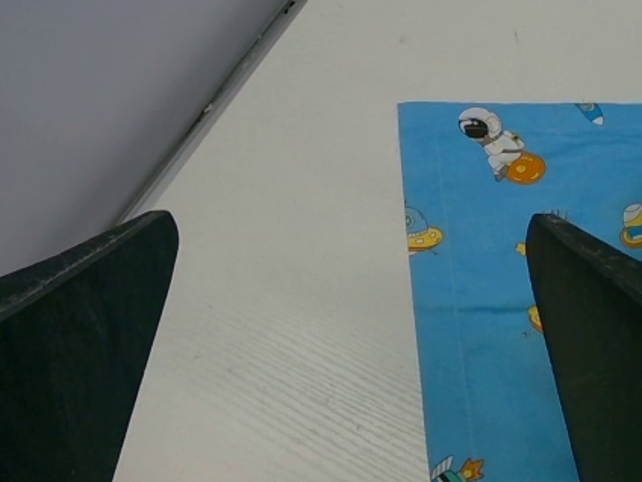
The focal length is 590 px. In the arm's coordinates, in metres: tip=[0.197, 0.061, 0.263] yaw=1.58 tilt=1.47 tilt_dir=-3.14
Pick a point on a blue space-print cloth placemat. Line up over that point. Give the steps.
Blue space-print cloth placemat: pixel (486, 165)
Spot straight below the gripper: (338, 417)
Error right in the picture ≈ 0.111 m
Error up in the picture ≈ 0.186 m
Picture right, in the arm's axes = (cos(yaw), sin(yaw)) = (cos(1.58), sin(1.58)) = (-0.009, 1.000)
Picture up, in the arm's axes = (-sin(yaw), cos(yaw)) = (-1.000, -0.009)
Move = error right · picture right + error up · picture up = 0.111 · (-0.009, 1.000) + 0.186 · (-1.000, -0.009) = (-0.187, 0.109) m
Goal = tip + move = (0.197, 0.061) + (-0.187, 0.109) = (0.010, 0.170) m
Length of the move = √((-0.187)² + 0.109²) = 0.216 m
Lined up before moving (within 0.02 m)? 0.216 ≥ 0.02, so no
